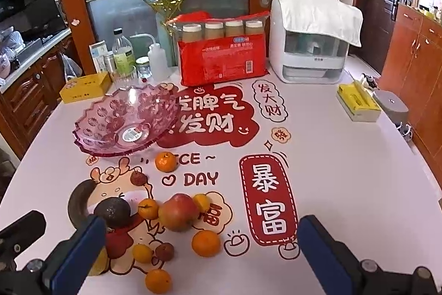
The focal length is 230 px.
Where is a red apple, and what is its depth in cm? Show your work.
Location: (178, 212)
Opposite edges: (164, 226), (192, 198)
Size in the image = sqrt((192 - 164)^2 + (226 - 198)^2) = 40 px
True size: about 6.6 cm
Depth = focal length * true size / size in the image = 230 * 6.6 / 40 = 38.0 cm
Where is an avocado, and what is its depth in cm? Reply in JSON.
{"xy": [113, 212], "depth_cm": 37.5}
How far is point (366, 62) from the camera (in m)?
2.383
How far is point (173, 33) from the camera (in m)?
0.777
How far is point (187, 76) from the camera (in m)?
0.696
